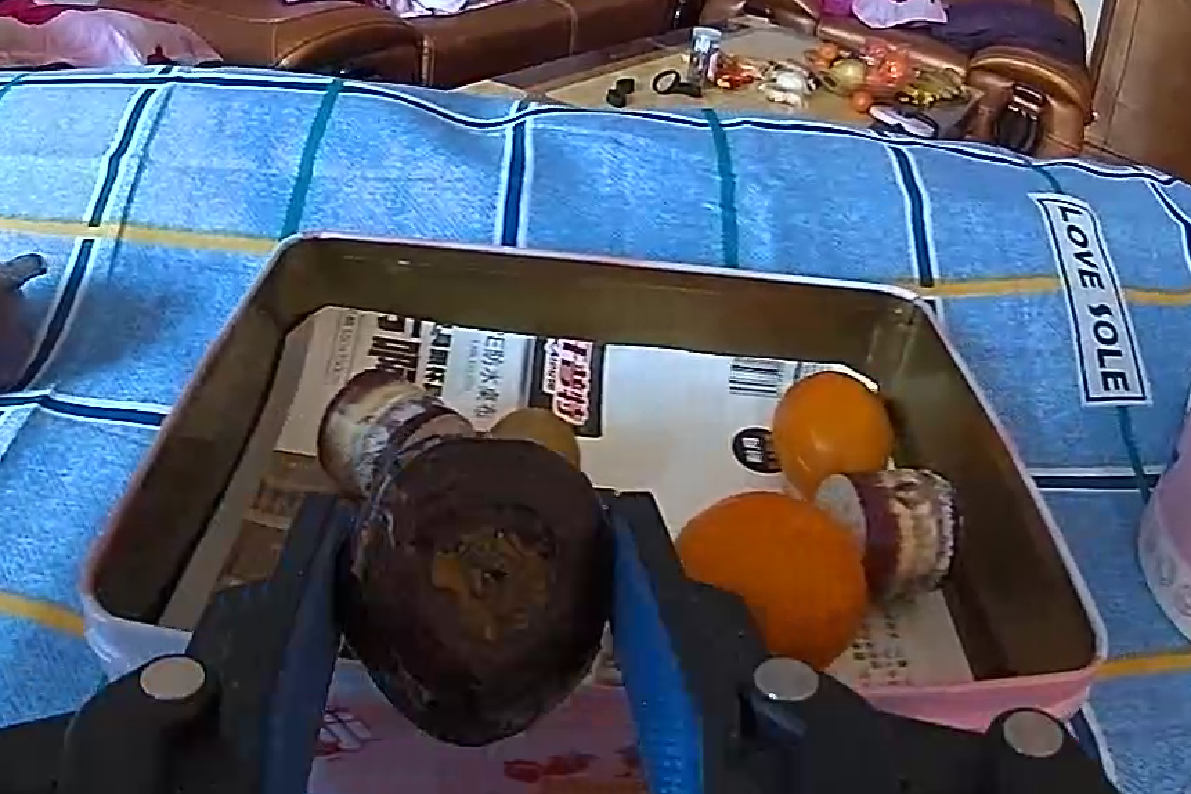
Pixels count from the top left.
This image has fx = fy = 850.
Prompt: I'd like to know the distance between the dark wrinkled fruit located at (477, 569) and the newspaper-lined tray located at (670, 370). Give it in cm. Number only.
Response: 17.3

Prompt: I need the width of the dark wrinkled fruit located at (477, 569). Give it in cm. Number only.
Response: 3.4

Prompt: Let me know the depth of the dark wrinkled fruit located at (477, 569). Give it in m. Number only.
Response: 0.102

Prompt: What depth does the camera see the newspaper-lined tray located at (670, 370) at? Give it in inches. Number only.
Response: 10.4

